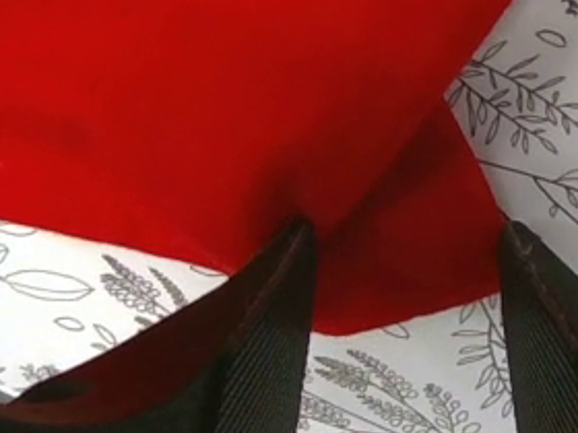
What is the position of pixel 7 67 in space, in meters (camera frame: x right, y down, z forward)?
(-0.051, -0.028, 0.155)

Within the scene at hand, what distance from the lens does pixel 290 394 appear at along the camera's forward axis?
0.399 ft

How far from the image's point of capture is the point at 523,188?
142mm

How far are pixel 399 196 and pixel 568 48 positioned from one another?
41 millimetres

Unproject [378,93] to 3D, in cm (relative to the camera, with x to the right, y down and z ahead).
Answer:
(1.5, -2.1, 13.6)

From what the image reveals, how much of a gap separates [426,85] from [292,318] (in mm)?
44

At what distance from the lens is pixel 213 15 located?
13.6 centimetres

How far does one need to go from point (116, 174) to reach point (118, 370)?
8.2 centimetres

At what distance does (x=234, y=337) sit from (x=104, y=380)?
1.7 centimetres

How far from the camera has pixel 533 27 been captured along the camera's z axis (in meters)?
0.125

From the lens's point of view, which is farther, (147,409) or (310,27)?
(310,27)

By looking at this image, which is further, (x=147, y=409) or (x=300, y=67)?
(x=300, y=67)

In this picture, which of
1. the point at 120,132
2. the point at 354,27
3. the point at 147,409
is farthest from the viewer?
the point at 120,132

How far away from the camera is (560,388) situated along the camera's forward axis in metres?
0.085

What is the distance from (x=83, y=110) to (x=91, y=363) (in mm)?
76

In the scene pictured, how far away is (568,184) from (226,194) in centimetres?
6.3

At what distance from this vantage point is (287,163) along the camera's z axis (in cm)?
14.9

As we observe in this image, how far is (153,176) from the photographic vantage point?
0.160 meters

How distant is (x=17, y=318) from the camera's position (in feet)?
0.655

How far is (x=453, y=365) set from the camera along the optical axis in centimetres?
17.1

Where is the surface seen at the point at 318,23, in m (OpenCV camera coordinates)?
(0.005, -0.032, 0.131)

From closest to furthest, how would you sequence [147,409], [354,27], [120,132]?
[147,409] → [354,27] → [120,132]

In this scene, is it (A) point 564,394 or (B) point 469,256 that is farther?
(B) point 469,256
